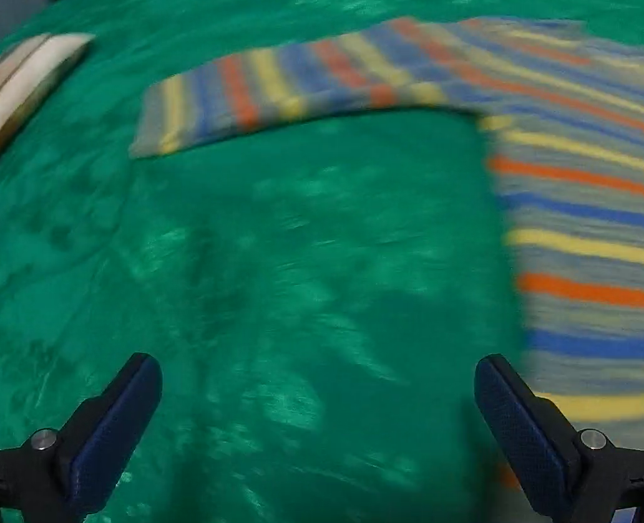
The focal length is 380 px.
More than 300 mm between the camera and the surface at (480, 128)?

no

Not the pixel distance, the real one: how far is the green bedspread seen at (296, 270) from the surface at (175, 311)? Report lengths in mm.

60

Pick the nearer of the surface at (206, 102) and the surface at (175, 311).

surface at (175, 311)

